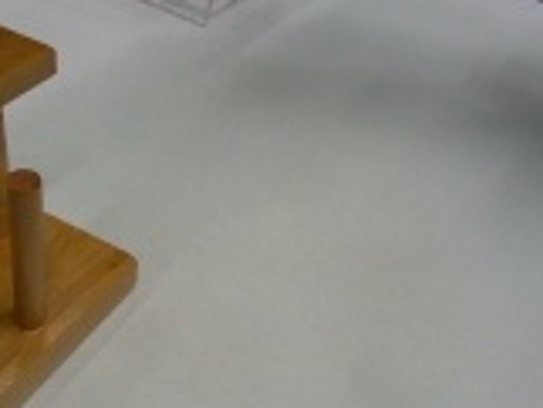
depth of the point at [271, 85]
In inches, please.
Seen from the camera, the point at [271, 85] lies at a depth of 15.8 in.
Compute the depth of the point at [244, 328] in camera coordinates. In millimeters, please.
Measured from the camera, the point at [244, 328] is 263 mm away.
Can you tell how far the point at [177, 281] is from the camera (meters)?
The depth of the point at [177, 281] is 0.277 m.
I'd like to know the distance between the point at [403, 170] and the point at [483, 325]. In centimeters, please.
The distance of the point at [403, 170] from the point at [483, 325] is about 10.0 cm.
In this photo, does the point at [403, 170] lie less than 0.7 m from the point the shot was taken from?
yes
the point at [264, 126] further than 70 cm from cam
no
